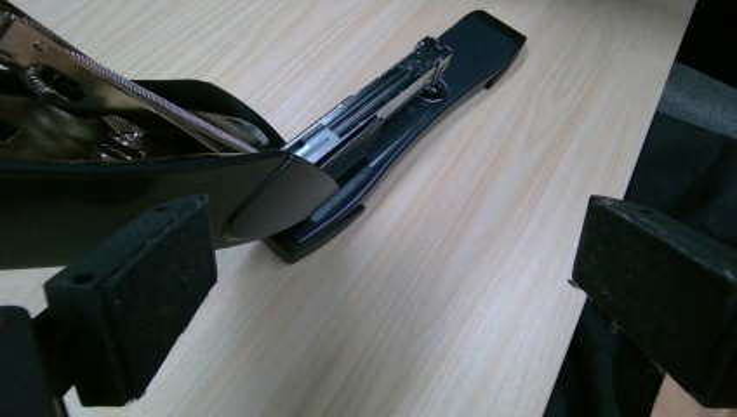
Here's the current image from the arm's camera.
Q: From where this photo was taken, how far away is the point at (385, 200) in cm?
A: around 21.5cm
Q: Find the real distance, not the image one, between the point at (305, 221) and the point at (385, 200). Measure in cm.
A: around 4.9cm
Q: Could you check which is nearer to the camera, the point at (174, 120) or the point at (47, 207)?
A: the point at (47, 207)
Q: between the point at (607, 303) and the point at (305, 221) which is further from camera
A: the point at (305, 221)
